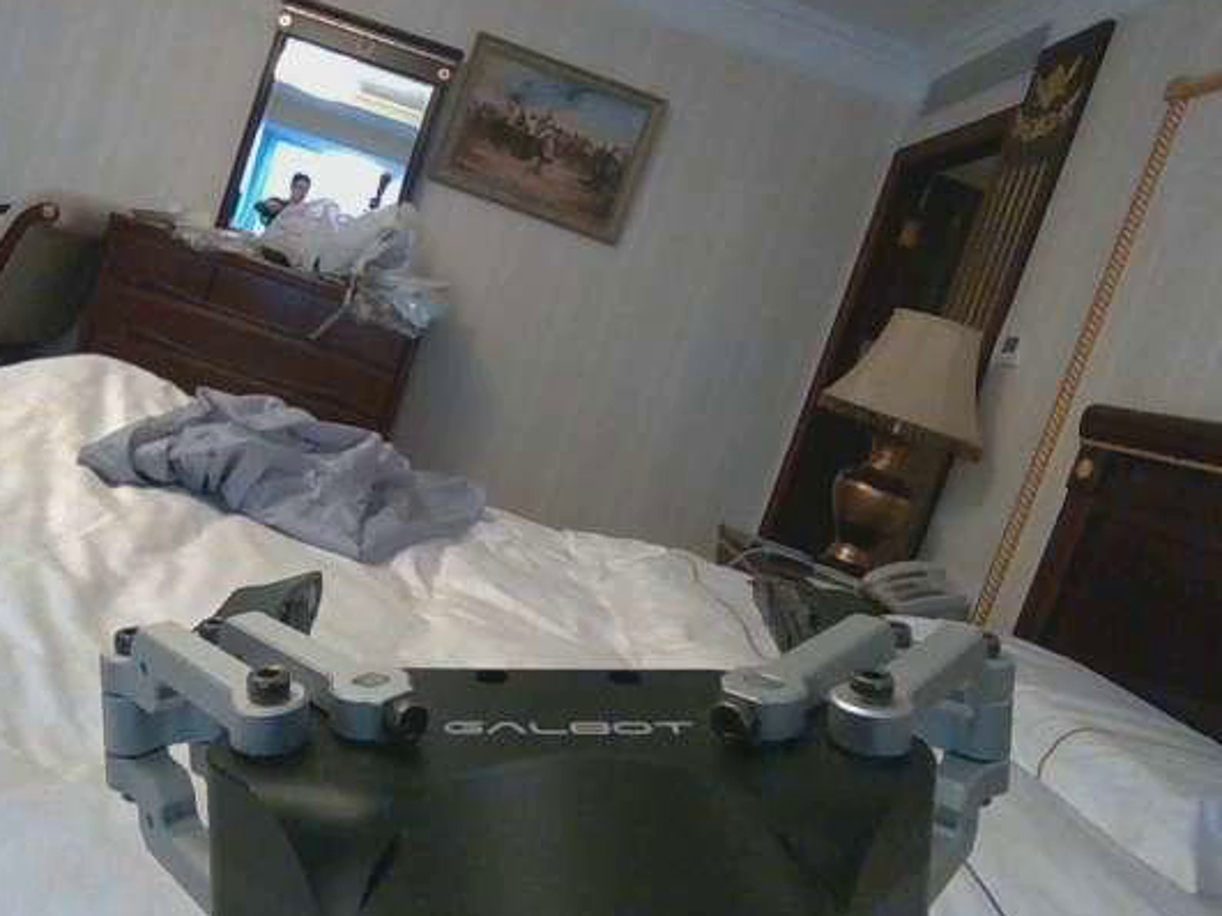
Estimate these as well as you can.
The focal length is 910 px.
For my lab report, what is the width of the framed painting? 80 centimetres.
Seen from the camera, which is farther off, the cloth located at [332, 486] or the lamp? The lamp.
